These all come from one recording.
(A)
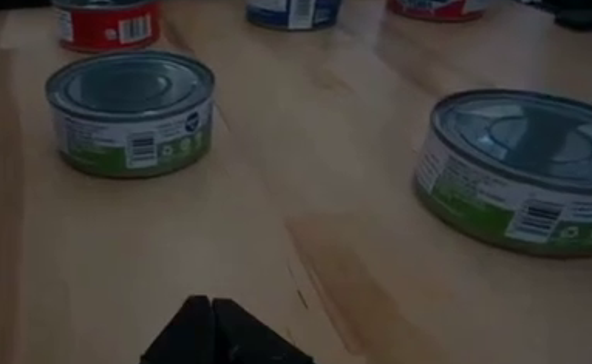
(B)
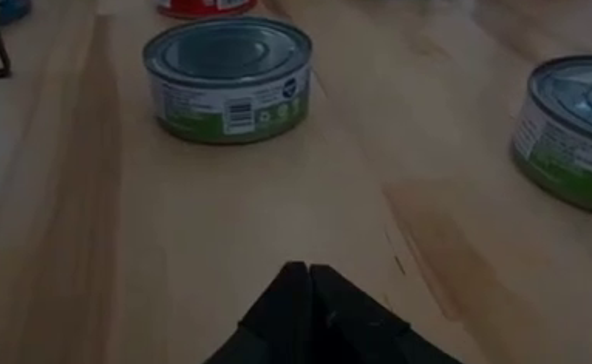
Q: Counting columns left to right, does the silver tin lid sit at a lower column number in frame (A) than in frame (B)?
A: Yes.
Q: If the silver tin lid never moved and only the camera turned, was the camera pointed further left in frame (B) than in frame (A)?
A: Yes.
